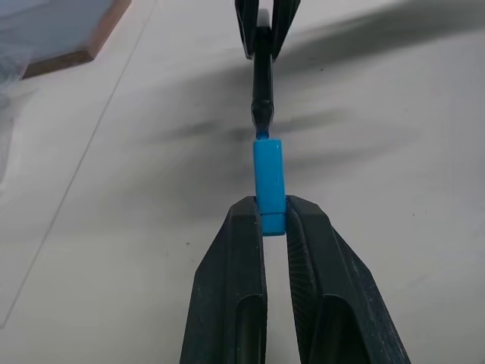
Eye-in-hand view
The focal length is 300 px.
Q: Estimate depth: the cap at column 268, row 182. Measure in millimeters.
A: ~101 millimeters
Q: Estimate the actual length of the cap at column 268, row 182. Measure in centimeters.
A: ~3.4 centimeters
